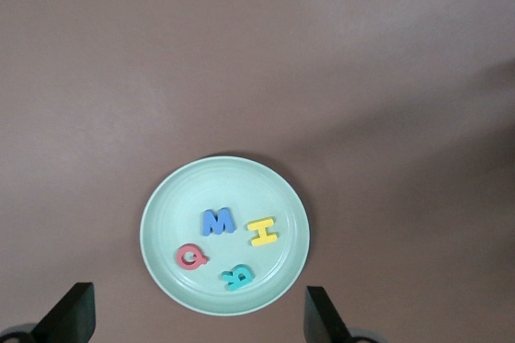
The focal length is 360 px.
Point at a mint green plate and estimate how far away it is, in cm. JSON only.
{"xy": [235, 183], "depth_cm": 42.7}
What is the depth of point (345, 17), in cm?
39.6
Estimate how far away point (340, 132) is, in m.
0.42
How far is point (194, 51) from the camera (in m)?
0.41
